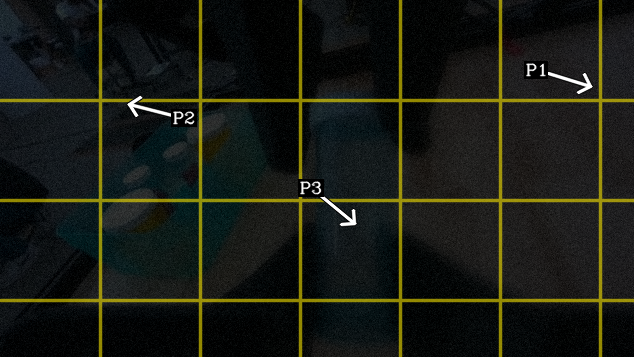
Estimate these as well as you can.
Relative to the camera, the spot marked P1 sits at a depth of 30.8 centimeters.
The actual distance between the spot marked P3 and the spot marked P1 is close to 35.4 centimeters.
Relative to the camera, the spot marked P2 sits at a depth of 372.7 centimeters.
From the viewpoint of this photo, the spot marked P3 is 7.9 centimeters away.
